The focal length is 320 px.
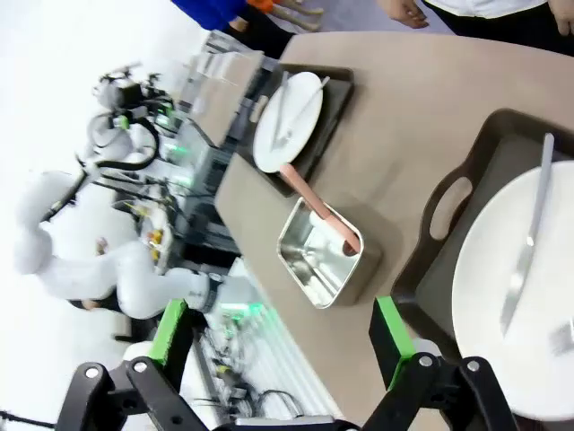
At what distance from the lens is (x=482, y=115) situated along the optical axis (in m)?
0.364

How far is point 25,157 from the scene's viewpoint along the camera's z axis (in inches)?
133.92

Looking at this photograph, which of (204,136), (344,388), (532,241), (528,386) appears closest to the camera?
(528,386)

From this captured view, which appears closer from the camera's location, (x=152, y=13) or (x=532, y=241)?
(x=532, y=241)

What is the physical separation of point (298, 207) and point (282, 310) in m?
0.205

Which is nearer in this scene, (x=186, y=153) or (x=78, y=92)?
(x=186, y=153)

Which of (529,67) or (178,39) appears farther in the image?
(178,39)

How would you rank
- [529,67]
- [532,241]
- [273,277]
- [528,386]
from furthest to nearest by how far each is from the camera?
[273,277] > [529,67] > [532,241] > [528,386]

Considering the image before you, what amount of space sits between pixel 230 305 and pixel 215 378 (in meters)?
0.323

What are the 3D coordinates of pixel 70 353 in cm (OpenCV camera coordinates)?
(-248.4, 151.0, 291.7)

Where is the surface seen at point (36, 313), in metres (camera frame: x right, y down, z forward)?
(-2.884, 1.064, 2.831)

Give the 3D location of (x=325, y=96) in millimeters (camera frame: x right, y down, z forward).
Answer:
(81, -270, 671)

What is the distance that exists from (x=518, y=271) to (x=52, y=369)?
13.288ft

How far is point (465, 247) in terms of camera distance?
0.328 metres

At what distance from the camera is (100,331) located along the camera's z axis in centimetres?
318.6

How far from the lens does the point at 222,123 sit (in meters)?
1.848

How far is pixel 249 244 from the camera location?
78.0 cm

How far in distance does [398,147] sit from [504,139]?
17.6cm

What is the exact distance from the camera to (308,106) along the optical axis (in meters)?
0.697

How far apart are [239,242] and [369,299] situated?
0.443 m

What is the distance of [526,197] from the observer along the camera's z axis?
28.0 cm

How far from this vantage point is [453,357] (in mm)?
314

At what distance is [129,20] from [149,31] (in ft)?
1.061
